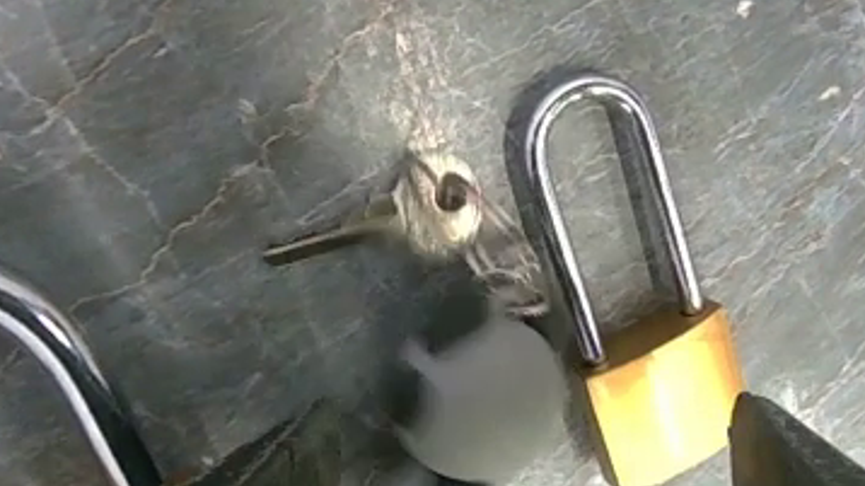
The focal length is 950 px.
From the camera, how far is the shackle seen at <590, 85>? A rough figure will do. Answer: Around 15 cm
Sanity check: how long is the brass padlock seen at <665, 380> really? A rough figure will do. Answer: Around 7 cm
